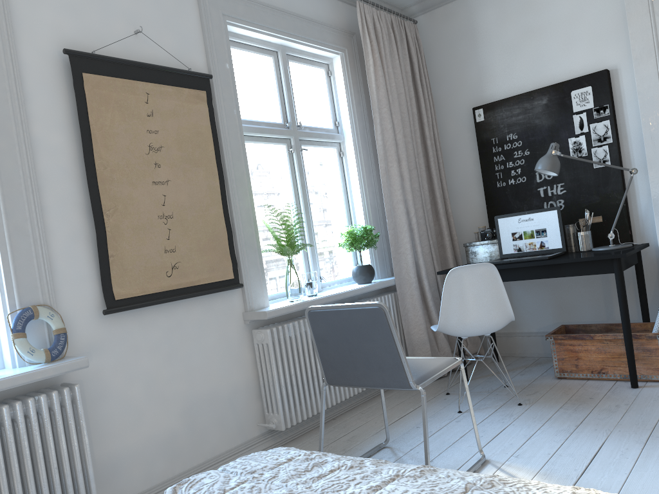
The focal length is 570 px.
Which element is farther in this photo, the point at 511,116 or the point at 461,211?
the point at 461,211

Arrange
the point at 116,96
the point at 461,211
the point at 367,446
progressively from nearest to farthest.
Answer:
the point at 116,96 → the point at 367,446 → the point at 461,211

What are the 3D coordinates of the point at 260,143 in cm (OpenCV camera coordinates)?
(-41, -69, 345)

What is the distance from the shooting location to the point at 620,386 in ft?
10.7

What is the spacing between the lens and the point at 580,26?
12.6 ft

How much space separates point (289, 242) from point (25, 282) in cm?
143

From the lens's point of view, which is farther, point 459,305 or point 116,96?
point 459,305

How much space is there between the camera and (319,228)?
3.82m

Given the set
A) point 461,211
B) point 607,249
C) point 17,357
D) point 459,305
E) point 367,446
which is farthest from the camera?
point 461,211

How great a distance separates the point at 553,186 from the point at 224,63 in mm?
2378

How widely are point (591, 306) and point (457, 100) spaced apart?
183cm

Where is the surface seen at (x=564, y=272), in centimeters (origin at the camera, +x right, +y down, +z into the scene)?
(138, 9, 336)

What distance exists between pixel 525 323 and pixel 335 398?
5.67 feet

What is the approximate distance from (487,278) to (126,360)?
190 centimetres

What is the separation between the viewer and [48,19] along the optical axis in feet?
7.88

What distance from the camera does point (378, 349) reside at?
2244 millimetres

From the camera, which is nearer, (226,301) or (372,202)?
(226,301)

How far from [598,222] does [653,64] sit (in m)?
1.02

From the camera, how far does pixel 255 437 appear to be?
3.03m

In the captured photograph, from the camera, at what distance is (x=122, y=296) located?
250 centimetres

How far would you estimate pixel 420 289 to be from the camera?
4.04 m

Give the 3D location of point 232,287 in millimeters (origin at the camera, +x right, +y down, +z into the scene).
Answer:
(-503, 158, 2965)

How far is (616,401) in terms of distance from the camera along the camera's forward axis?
3.02 metres
